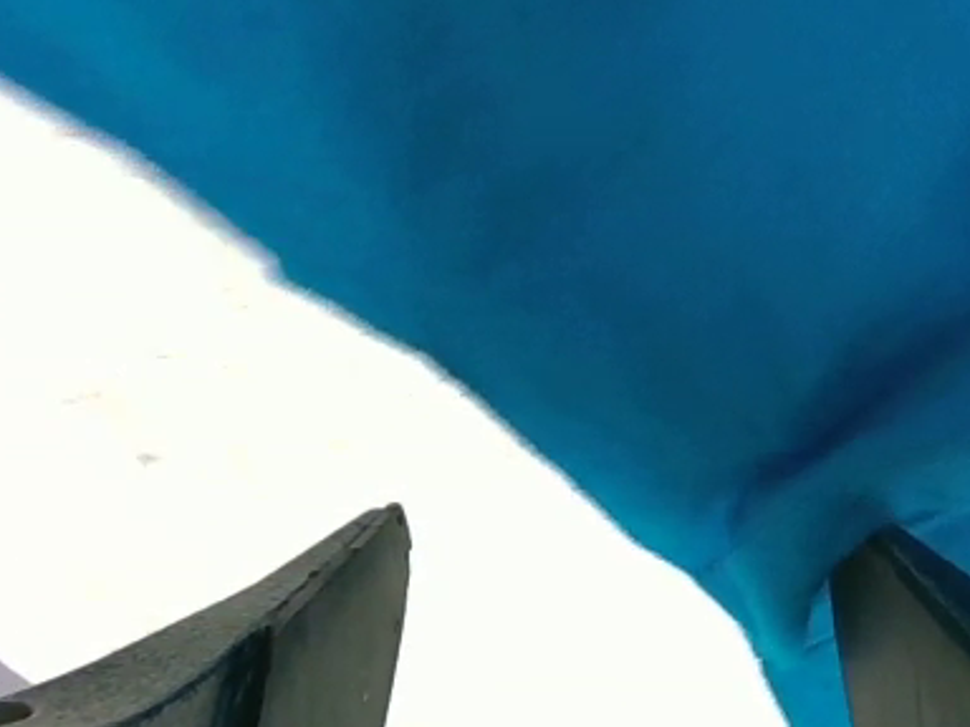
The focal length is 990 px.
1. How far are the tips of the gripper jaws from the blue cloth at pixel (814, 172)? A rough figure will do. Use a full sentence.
The gap from the gripper tips to the blue cloth at pixel (814, 172) is around 6 centimeters.
